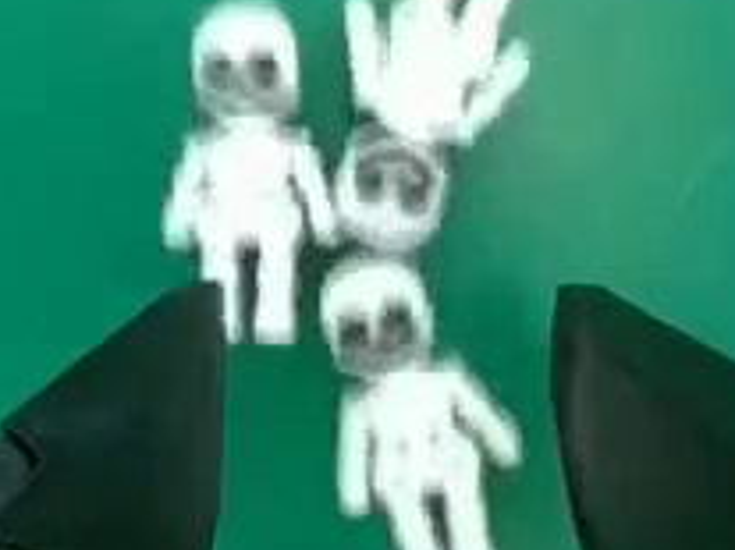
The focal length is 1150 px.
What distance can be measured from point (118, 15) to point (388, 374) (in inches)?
1.98

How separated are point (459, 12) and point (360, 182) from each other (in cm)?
2.2

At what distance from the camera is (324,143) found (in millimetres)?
133

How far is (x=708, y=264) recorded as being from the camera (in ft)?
0.441

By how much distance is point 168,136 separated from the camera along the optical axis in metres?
0.130

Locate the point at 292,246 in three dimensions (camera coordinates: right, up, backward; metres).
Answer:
(-0.008, 0.003, -0.124)

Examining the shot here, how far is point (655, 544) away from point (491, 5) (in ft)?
0.202

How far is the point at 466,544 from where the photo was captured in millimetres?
128

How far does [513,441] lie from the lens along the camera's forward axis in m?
0.133

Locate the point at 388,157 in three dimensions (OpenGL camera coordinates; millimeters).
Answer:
(2, 12, -121)

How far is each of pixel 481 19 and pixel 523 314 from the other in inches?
1.33

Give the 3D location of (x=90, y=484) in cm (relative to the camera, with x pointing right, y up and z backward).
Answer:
(-1.6, -1.2, -6.8)

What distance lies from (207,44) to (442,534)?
0.195 feet

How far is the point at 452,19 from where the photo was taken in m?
0.125

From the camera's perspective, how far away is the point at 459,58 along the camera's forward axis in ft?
0.403

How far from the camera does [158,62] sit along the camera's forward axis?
129mm

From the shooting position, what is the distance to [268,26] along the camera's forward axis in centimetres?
12.2

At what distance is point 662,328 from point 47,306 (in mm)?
70
